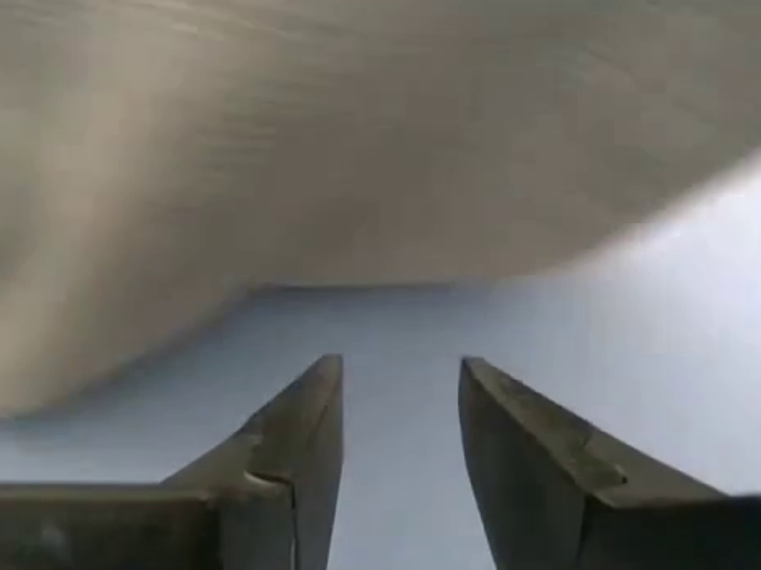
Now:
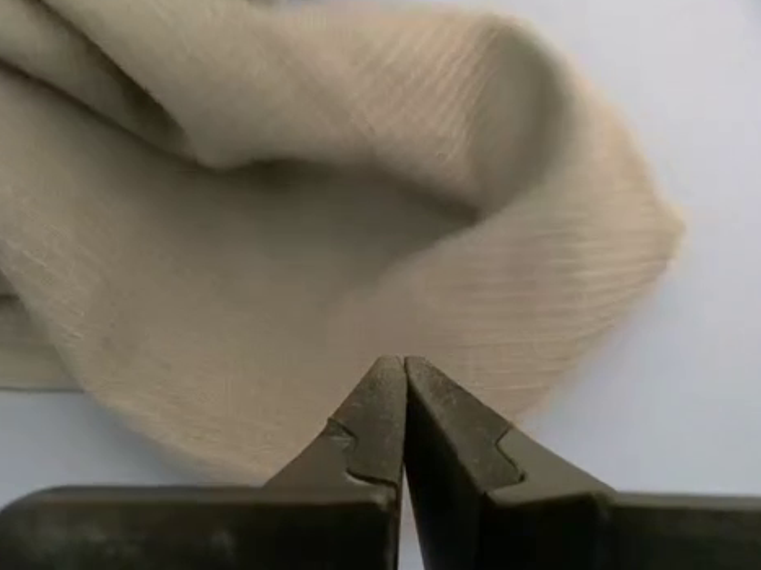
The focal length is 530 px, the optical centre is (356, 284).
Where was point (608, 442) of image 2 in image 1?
out of view
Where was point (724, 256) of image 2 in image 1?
out of view
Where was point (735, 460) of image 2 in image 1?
out of view
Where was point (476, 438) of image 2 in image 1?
on the gripper
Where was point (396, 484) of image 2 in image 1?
on the gripper
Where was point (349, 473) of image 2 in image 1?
on the gripper
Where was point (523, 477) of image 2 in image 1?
on the gripper
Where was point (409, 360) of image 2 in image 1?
on the gripper
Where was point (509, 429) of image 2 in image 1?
on the gripper
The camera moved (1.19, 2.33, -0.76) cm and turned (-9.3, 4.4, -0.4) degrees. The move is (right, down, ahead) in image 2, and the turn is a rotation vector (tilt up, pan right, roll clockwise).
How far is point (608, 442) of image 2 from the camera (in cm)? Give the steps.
Match in image 1: out of view, so can't triangulate
Estimated depth ≈ 17.8 cm
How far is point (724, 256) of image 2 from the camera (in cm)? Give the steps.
Match in image 1: out of view, so can't triangulate
Estimated depth ≈ 22.7 cm
